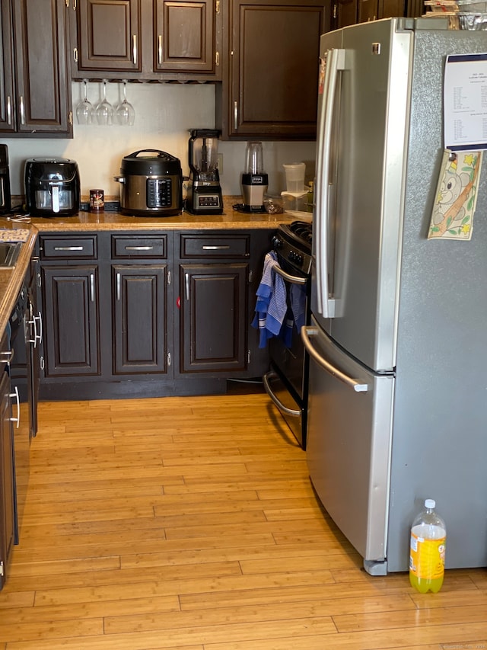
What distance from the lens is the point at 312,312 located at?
322 centimetres

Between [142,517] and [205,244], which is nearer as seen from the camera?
[142,517]

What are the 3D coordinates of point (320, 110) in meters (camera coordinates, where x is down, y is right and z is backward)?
(-0.74, 0.27, -2.88)

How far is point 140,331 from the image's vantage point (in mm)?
4262

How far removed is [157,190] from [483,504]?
95.1 inches

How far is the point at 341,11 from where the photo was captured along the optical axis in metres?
4.27

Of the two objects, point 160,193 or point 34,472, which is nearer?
point 34,472

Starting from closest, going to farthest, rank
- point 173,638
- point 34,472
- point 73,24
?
point 173,638
point 34,472
point 73,24

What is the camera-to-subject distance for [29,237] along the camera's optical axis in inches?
143

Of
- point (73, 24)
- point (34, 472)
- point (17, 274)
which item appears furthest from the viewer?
point (73, 24)

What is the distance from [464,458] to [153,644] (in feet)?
3.67

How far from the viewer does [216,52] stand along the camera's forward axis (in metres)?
4.30

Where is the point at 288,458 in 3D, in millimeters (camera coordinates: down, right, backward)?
(591, 198, -3668)

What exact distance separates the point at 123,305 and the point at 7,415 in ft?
6.03

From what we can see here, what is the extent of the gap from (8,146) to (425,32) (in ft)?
9.37

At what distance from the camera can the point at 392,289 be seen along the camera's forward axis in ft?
8.18

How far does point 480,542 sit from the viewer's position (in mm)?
2729

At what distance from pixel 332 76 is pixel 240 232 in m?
1.63

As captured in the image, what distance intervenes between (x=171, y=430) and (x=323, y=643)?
5.70 ft

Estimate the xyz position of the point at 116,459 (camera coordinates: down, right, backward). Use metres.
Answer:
(0.59, -0.56, -3.63)

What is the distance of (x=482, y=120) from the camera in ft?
7.84

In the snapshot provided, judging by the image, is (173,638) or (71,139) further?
(71,139)

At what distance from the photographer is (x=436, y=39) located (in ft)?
7.64
